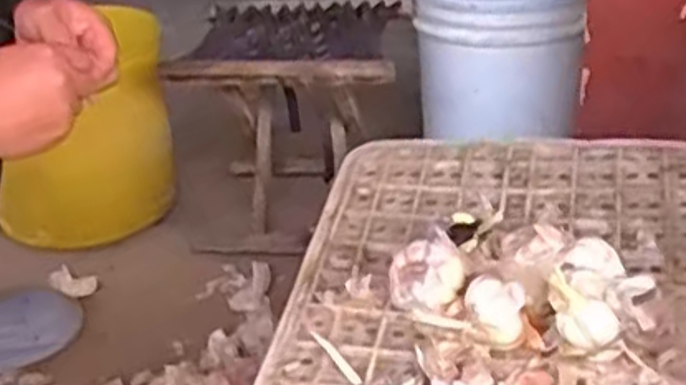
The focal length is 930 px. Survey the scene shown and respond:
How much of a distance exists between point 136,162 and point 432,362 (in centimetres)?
81.7

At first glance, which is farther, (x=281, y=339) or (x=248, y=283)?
(x=248, y=283)

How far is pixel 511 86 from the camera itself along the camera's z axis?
1.311 meters

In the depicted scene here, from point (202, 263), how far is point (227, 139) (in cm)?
18.8

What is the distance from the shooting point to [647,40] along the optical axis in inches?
42.33

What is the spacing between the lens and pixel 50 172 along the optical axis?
1.332 metres

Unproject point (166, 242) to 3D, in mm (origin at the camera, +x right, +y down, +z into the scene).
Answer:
(-256, 72, 1333)

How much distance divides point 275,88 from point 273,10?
0.199 meters

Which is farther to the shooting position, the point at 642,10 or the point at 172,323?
the point at 172,323

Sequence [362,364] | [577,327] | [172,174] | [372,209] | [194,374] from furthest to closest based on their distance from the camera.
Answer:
[172,174], [194,374], [372,209], [362,364], [577,327]

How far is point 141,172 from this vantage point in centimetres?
140.3

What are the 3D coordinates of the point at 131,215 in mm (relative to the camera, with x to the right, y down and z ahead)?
(-340, 37, 1480)

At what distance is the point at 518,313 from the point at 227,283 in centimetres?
63.6

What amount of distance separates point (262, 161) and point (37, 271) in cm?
36.1

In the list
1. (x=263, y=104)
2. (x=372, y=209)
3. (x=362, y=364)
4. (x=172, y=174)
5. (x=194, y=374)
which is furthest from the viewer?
(x=172, y=174)

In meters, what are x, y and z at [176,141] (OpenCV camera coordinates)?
(-0.243, -0.074, 1.349)

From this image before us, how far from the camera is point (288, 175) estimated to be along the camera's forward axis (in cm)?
142.0

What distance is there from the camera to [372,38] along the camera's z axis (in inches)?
51.42

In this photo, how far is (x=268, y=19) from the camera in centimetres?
138.3

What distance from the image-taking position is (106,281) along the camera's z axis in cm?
130.2

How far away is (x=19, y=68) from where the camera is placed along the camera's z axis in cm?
73.7

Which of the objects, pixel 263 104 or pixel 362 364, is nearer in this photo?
pixel 362 364

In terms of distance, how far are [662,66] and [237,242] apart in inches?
23.20
